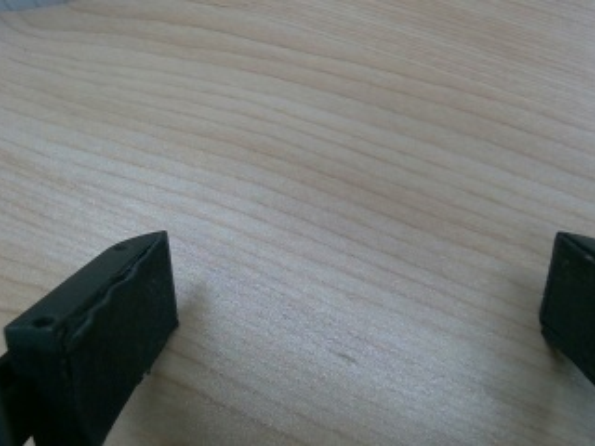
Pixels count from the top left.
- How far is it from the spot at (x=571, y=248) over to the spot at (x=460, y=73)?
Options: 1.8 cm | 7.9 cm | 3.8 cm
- 7.9 cm
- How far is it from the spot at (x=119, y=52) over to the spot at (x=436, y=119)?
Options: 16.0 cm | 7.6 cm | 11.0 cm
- 11.0 cm
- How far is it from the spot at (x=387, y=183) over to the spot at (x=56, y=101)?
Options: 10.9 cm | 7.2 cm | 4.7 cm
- 10.9 cm
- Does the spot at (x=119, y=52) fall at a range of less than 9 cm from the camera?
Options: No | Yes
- No
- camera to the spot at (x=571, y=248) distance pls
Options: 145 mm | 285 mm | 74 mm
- 74 mm
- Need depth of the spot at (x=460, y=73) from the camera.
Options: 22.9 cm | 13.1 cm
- 13.1 cm
